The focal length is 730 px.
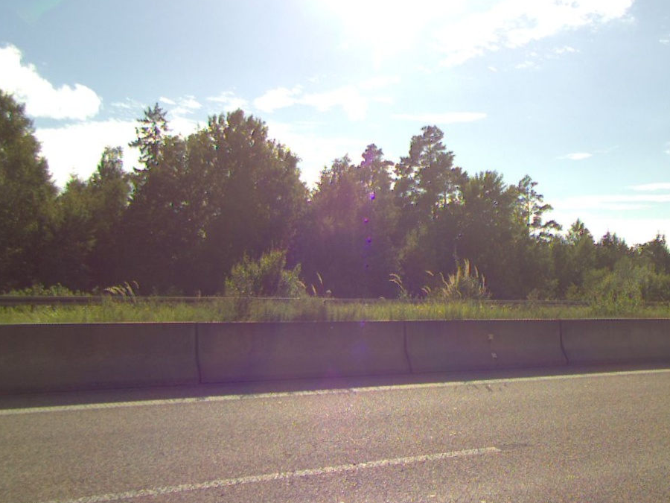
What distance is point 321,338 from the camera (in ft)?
37.2

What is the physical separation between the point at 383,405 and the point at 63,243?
49.0 metres

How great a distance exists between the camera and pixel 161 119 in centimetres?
8017

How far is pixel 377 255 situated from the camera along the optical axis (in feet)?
184

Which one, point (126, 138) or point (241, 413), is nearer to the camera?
point (241, 413)

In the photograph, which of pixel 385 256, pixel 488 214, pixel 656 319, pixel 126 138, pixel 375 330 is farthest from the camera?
pixel 126 138

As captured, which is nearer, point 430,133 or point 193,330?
point 193,330

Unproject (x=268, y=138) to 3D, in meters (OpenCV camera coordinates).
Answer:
(-6.23, -10.29, 70.59)

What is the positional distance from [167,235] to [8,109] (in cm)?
1483

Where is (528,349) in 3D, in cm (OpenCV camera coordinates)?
(355, 173, 1319)

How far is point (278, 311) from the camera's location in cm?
1127

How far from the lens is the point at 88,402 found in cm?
833

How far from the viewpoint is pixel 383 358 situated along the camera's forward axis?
1166 cm

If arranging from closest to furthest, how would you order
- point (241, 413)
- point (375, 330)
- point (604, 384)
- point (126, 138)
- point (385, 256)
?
point (241, 413)
point (604, 384)
point (375, 330)
point (385, 256)
point (126, 138)

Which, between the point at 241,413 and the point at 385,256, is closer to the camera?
the point at 241,413

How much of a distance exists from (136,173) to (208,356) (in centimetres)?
5906

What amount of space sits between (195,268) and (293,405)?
50747 millimetres

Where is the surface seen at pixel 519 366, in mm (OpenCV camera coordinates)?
(3148, 1876, 12255)

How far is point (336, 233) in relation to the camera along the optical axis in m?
59.3

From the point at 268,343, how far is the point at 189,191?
5419 centimetres

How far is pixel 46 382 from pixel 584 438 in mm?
6451

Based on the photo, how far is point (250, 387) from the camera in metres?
9.44

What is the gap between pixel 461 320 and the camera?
41.6 feet
